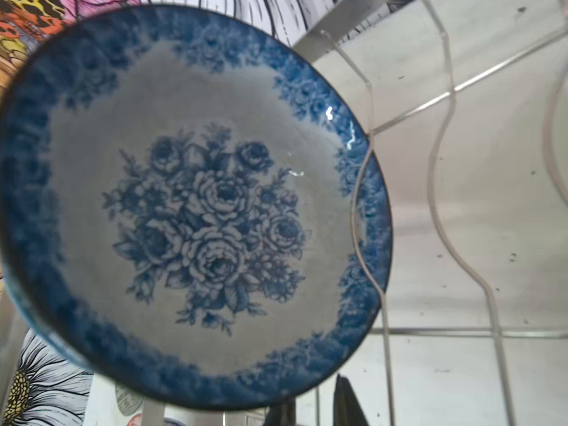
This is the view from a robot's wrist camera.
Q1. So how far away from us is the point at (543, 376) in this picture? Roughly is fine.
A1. Maybe 10cm.

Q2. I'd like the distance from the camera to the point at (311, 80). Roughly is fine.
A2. 12cm, roughly.

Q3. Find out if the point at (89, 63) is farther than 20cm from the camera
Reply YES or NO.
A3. NO.

